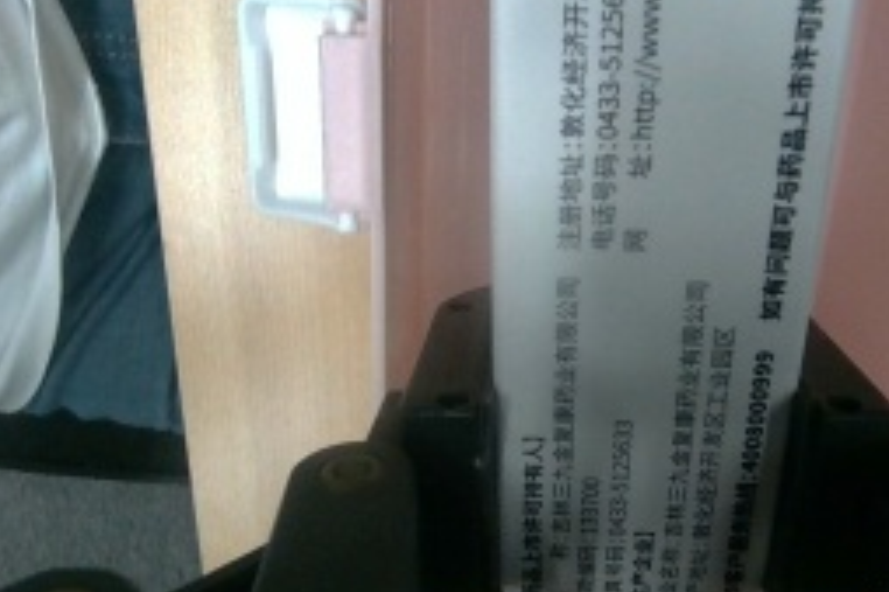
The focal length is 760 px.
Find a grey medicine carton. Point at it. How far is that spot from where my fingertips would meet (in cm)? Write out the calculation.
Where the fingertips would meet: at (598, 362), depth ≈ 11.2 cm
Grey medicine carton: at (656, 124), depth ≈ 6.4 cm
Forward = object depth − fingertip depth = 6.4 − 11.2 = -4.8 cm
Right of the fingertips ≈ 0.1 cm
Down from the fingertips ≈ -2.3 cm
Total distance = √(forward² + right² + down²) = √((-4.8)² + 0.1² + (-2.3)²) = 5.3 cm
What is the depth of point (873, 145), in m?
0.26
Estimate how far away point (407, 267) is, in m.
0.17
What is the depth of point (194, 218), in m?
0.27
